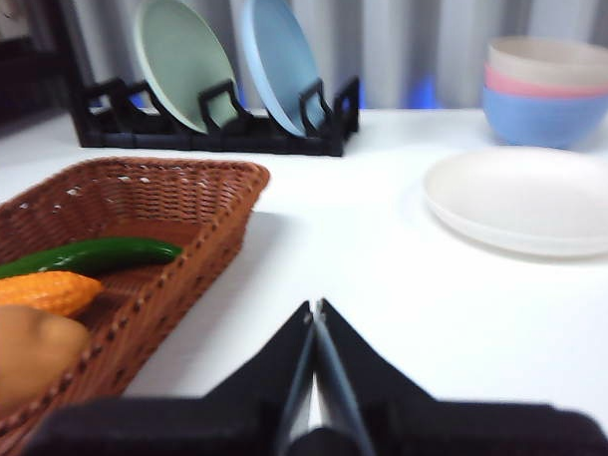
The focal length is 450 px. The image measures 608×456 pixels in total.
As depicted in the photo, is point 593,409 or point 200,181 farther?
point 200,181

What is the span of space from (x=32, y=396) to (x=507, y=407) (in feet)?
0.69

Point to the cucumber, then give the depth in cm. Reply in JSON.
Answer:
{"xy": [89, 253], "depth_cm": 33.3}

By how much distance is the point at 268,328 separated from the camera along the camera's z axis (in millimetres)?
308

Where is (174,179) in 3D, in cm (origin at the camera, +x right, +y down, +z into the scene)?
(-11.9, -4.5, 42.0)

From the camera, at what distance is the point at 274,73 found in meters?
0.60

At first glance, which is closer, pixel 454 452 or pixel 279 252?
pixel 454 452

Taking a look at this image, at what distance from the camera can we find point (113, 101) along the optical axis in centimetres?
67.3

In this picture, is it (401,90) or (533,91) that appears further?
(401,90)

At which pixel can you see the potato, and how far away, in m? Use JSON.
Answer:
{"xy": [25, 349], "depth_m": 0.209}

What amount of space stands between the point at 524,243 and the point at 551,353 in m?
0.10

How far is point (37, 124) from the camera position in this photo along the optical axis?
32.47 inches

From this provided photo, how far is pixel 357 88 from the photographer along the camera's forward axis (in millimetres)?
646

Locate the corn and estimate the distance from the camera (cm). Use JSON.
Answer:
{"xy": [43, 289], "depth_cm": 27.8}

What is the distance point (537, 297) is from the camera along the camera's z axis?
1.027ft

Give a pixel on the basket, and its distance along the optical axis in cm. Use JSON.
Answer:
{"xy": [139, 203], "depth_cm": 43.6}

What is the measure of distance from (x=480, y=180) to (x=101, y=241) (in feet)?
1.21

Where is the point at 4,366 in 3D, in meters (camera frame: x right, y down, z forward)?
(-0.131, 0.061, 0.200)

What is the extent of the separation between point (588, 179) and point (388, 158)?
0.22m

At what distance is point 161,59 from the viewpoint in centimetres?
60.9

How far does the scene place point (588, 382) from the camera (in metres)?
0.25
